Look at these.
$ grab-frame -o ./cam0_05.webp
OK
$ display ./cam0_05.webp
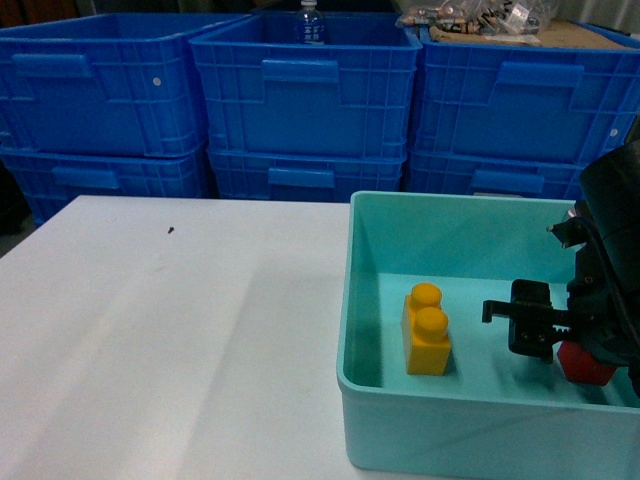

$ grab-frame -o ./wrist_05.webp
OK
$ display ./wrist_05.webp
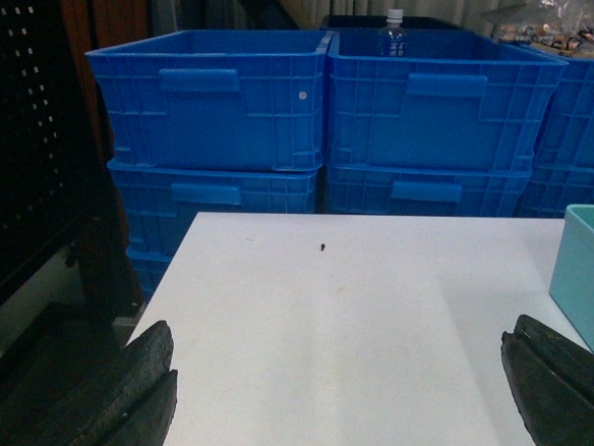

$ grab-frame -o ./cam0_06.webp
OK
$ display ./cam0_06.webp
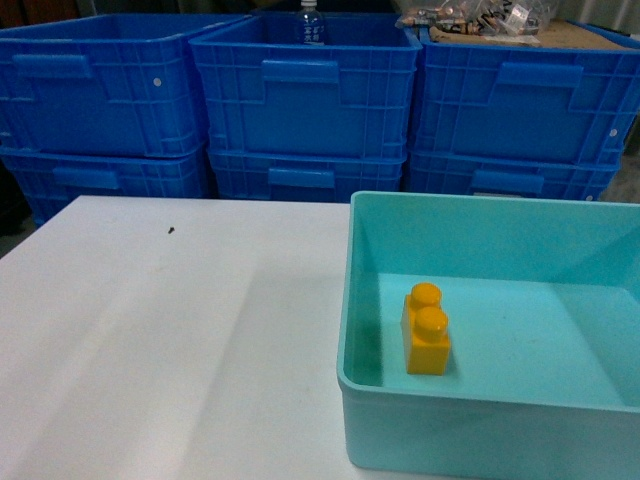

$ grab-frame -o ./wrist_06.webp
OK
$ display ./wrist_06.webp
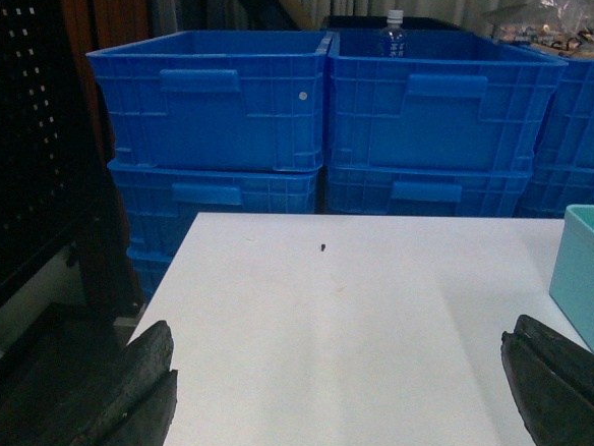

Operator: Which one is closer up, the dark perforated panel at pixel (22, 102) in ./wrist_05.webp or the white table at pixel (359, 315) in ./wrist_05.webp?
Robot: The white table.
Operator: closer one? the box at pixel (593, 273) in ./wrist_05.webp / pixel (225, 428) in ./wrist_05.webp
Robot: Pixel (225, 428) in ./wrist_05.webp.
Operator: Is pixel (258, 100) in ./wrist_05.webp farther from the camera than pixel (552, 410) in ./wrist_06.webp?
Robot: Yes.
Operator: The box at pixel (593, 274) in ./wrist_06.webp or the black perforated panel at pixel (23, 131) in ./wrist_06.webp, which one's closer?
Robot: The box.
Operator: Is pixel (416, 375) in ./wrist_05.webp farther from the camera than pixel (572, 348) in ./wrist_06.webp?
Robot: Yes.
